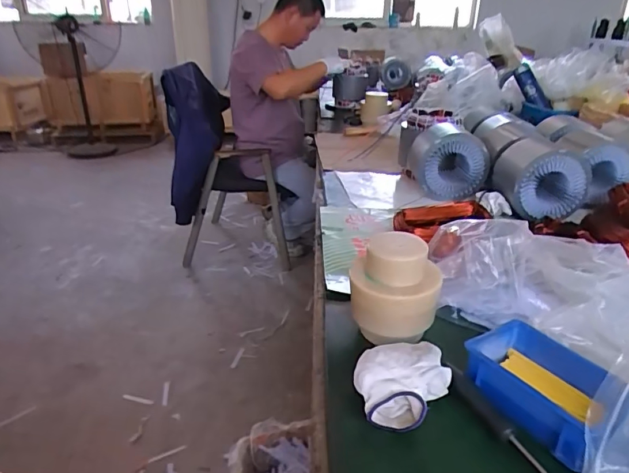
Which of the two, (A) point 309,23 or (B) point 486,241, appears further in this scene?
(A) point 309,23

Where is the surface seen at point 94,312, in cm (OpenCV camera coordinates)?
(-104.2, 36.1, 216.9)

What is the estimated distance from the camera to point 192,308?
6.940 feet

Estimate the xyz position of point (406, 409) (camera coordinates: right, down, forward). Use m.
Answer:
(0.096, 0.181, 0.480)

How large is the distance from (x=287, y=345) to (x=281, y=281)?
500 mm

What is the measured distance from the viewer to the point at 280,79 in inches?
77.96

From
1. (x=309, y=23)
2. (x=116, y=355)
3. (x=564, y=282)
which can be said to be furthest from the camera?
(x=309, y=23)

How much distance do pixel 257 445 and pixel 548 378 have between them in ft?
2.622

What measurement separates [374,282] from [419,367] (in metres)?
0.113

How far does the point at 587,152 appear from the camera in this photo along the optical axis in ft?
3.509

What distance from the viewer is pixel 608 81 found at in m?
1.923

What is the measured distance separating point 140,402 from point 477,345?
4.573 ft

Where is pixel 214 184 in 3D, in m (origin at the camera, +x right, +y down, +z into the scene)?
(-0.498, -0.260, 2.287)

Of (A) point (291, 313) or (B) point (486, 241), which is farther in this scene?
(A) point (291, 313)

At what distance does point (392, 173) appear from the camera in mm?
1331

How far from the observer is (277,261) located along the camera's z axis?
8.662 ft

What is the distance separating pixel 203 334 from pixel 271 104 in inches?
42.31

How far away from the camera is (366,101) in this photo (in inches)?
75.92

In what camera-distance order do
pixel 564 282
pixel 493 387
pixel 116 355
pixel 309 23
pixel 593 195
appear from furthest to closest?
1. pixel 309 23
2. pixel 116 355
3. pixel 593 195
4. pixel 564 282
5. pixel 493 387

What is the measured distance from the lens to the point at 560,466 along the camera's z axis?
42.8cm

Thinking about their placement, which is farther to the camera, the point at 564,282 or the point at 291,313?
the point at 291,313

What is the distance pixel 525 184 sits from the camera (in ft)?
3.165

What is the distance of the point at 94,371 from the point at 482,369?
1.630 m
